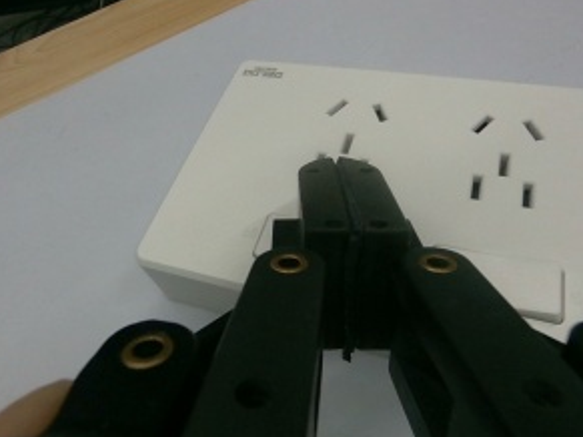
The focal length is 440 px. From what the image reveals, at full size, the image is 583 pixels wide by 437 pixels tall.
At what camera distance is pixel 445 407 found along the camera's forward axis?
0.220 feet

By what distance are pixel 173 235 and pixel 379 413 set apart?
0.07 meters

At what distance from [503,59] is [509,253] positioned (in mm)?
110

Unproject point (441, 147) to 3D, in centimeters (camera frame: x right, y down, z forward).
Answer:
(4.5, -2.1, 12.8)

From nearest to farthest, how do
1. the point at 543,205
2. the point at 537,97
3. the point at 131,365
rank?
the point at 131,365 < the point at 543,205 < the point at 537,97

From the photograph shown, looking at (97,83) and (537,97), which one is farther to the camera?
(97,83)

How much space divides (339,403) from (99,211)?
0.377ft

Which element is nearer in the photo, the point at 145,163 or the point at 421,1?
the point at 145,163

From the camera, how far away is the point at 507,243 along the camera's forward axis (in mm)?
108

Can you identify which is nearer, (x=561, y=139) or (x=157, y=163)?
(x=561, y=139)

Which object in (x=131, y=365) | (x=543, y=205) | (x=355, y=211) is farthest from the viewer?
(x=543, y=205)

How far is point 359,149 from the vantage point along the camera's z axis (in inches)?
5.22

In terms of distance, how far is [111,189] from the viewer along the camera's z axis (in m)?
0.17

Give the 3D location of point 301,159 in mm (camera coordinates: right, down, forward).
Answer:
(3, -18, 134)

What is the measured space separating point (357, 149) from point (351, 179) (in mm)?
31

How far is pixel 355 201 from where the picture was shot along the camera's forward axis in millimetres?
95

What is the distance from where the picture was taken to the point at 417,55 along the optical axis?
7.44 inches

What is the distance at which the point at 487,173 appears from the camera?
0.393ft

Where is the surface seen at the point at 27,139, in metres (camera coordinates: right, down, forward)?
(-0.122, -0.037, 0.203)

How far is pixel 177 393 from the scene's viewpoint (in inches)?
2.21

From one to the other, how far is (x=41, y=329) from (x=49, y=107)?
11.9cm

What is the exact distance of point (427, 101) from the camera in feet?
0.45

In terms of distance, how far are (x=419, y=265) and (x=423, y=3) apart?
0.587ft
